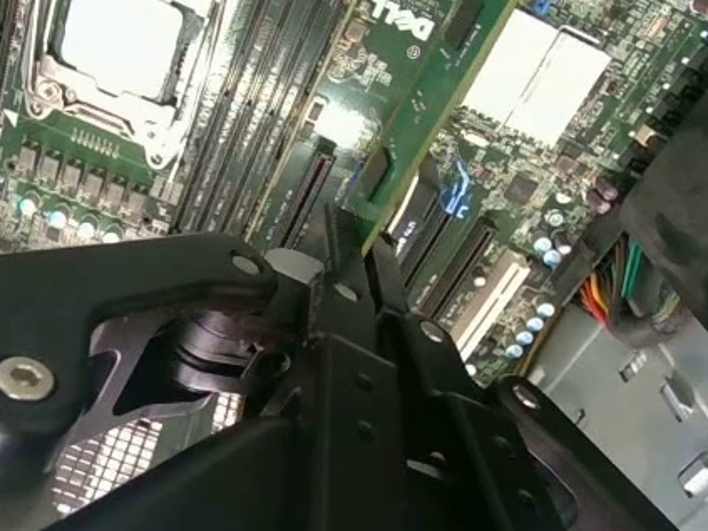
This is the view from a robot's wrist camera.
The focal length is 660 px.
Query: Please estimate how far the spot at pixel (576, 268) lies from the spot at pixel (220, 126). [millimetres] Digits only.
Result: 170
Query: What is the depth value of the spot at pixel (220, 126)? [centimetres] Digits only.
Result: 28.6
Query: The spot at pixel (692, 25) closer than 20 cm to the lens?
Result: no
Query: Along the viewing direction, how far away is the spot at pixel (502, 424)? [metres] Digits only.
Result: 0.100
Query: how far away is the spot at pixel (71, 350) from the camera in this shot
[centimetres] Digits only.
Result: 7.5
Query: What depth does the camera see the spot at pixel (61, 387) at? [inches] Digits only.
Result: 2.7
